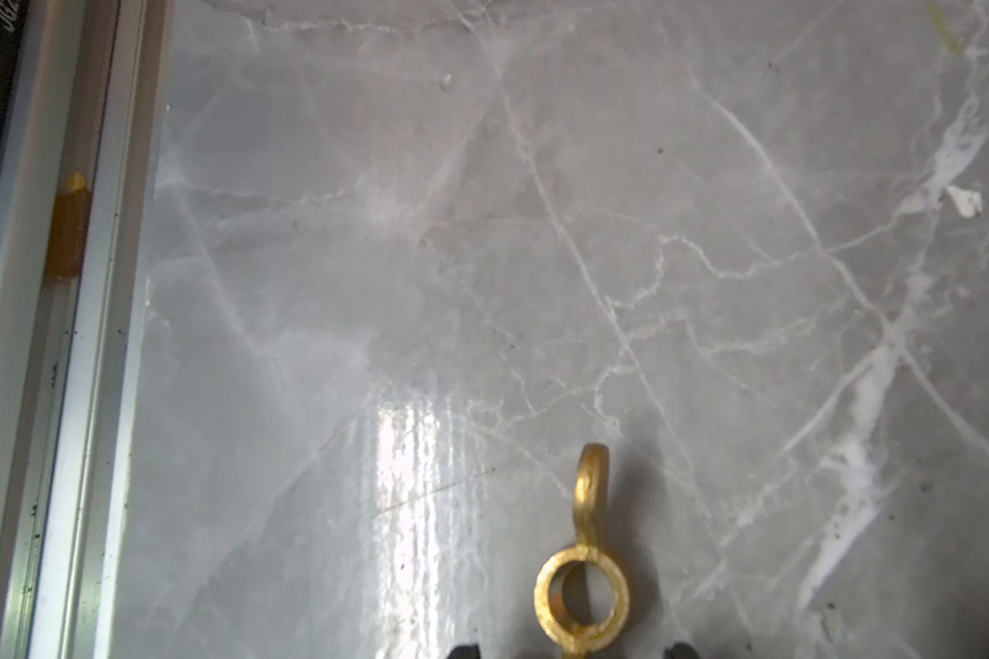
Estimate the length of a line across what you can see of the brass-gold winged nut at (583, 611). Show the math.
True size ≈ 1.7 cm
Endpoints: (536, 612), (630, 611)
Apparent size = √((630 − 536)² + (612 − 611)²) = 94 px
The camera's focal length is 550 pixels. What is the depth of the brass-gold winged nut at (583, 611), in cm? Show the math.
Depth = focal length × true size ÷ apparent size = 550 × 1.7 ÷ 94 = 9.9 cm
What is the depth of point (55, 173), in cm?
17.6
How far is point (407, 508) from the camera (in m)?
0.12
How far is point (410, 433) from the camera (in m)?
0.12
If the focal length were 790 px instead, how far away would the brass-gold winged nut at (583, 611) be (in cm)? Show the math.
Depth = focal length × true size ÷ apparent size = 790 × 1.7 ÷ 94 = 14.3 cm
